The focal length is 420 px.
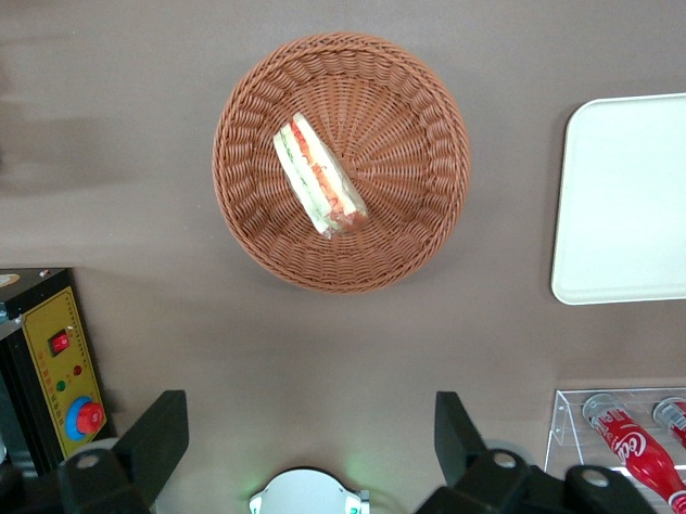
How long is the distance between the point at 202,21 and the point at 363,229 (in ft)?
1.002

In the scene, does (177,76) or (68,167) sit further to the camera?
(68,167)

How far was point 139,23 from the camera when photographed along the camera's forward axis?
0.485 m

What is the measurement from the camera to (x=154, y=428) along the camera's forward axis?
0.400 ft

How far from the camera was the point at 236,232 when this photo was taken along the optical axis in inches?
20.00

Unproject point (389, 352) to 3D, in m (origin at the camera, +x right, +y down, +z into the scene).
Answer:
(0.068, 0.142, 0.617)

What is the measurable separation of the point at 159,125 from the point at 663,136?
24.23 inches

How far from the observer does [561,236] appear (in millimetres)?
550

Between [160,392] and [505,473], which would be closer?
[505,473]

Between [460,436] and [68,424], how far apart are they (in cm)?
65.5

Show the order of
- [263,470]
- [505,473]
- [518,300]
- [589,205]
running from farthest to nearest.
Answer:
[263,470] → [518,300] → [589,205] → [505,473]

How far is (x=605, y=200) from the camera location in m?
0.533

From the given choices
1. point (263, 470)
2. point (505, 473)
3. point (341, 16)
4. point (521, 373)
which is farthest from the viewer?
point (263, 470)

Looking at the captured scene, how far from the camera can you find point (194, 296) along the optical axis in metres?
0.597

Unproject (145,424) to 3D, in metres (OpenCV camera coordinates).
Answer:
(-0.058, 0.049, 0.122)

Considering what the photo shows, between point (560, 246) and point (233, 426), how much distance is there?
21.93 inches

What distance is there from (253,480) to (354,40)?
68.2 cm

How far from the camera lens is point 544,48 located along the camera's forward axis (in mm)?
480

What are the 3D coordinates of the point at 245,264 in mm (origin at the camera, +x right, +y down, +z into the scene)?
(-133, 10, 578)

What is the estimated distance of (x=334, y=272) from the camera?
0.540m

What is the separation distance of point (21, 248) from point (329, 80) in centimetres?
47.8

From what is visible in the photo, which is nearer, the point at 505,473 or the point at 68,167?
the point at 505,473

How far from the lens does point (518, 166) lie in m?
0.525
